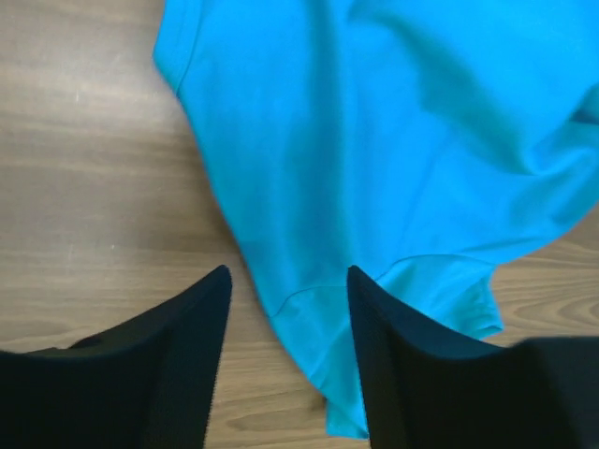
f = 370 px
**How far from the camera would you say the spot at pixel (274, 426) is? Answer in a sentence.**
The spot at pixel (274, 426) appears at a camera distance of 9.3in.

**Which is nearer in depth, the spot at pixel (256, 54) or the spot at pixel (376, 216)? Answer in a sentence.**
Between the spot at pixel (256, 54) and the spot at pixel (376, 216), the one closer to the camera is the spot at pixel (256, 54).

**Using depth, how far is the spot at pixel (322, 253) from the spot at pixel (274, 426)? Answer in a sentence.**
A straight line from the spot at pixel (322, 253) to the spot at pixel (274, 426) would be 4.7in long.

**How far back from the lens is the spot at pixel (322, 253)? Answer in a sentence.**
The camera is separated from the spot at pixel (322, 253) by 8.3in.

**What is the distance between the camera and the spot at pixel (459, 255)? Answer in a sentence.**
From where the picture was taken, the spot at pixel (459, 255) is about 9.5in away.

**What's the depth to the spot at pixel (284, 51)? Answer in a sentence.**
The spot at pixel (284, 51) has a depth from the camera of 7.1in.

